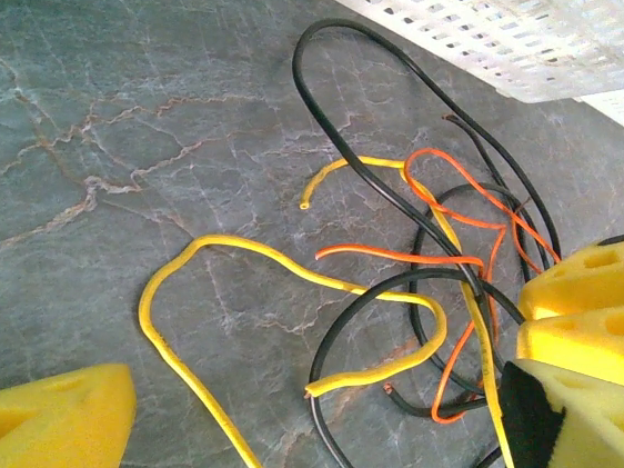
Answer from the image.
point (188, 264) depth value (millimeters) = 128
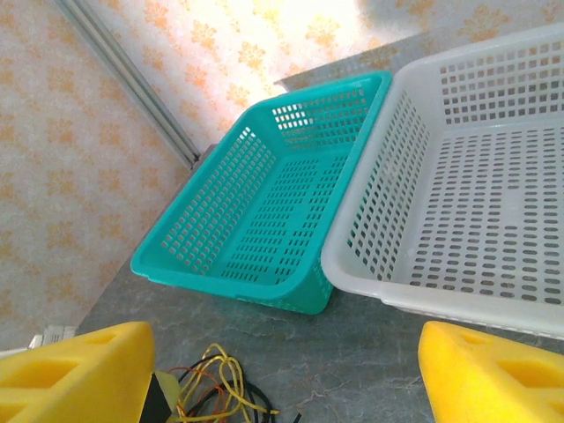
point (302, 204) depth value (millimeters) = 510
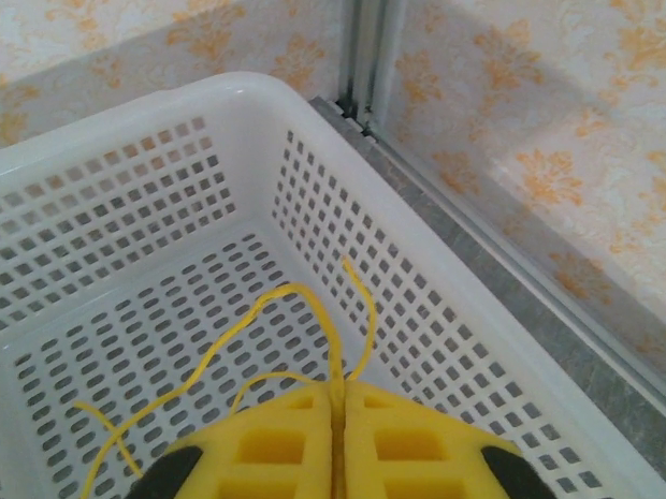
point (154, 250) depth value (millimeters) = 285
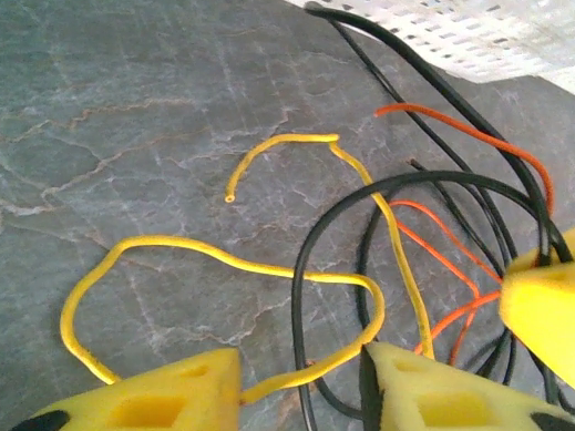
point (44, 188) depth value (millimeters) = 119
